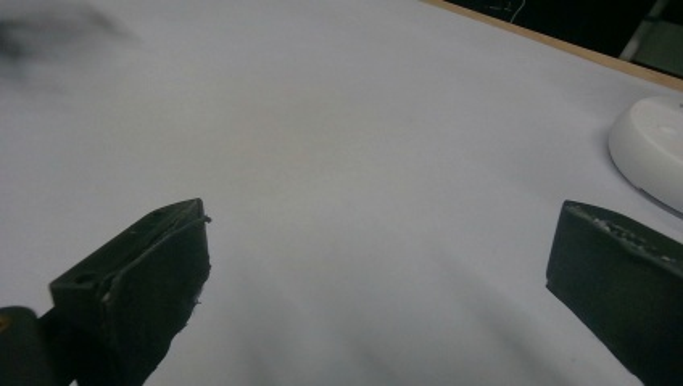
> Tell me the distance from the viewpoint to point (661, 76). (Unit: m) Reply in plain English.
Estimated at 0.397 m.
> For this image, determine the depth of point (313, 23). (Unit: m) Reply in plain English.
I'd estimate 0.390 m.
> Compare point (229, 71) with point (293, 293): which one is closer to the camera? Reply in plain English.
Looks like point (293, 293).
> Can you tell how far point (559, 248) is from the camera? (Unit: m) Reply in plain English.
The camera is 0.085 m from point (559, 248).
> At what distance from the camera does point (276, 262) appear? (Unit: m) Reply in plain English.
About 0.167 m from the camera.
> Give me the range from the camera to point (165, 200). (Unit: m) Reply in plain English.
Around 0.191 m.
> Could you tell me how far apart point (661, 76) and point (276, 262) really are? (Unit: m) Reply in plain English.
About 0.487 m, straight-line.
